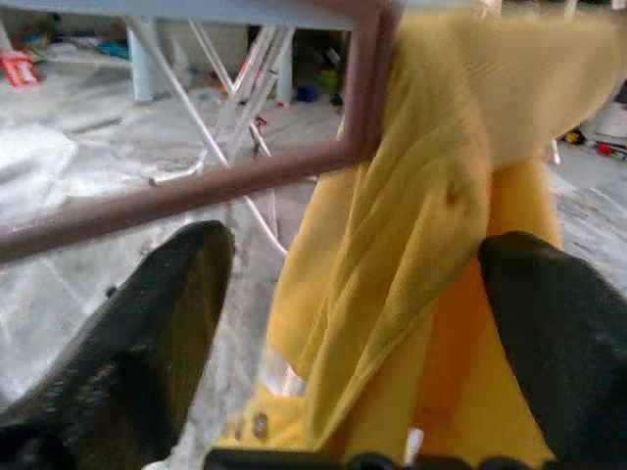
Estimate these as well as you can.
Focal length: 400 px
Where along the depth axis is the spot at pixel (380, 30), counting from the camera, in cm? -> 7.8 centimetres.
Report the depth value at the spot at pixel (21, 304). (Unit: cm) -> 99.1 centimetres.
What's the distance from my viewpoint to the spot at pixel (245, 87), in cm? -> 106.4 centimetres.
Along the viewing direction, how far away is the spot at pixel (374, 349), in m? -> 0.095 metres.
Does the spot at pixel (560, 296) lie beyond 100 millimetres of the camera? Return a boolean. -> False
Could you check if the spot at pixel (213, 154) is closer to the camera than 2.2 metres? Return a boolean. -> True
